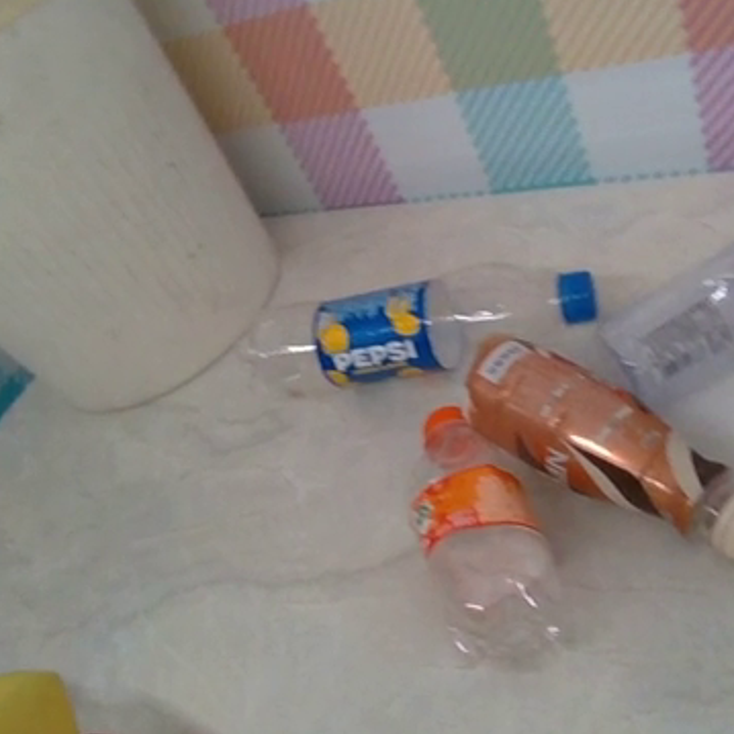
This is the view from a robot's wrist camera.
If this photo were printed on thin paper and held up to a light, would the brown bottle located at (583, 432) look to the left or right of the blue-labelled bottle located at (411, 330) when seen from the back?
left
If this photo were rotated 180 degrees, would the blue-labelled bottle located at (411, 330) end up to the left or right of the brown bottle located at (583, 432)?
right
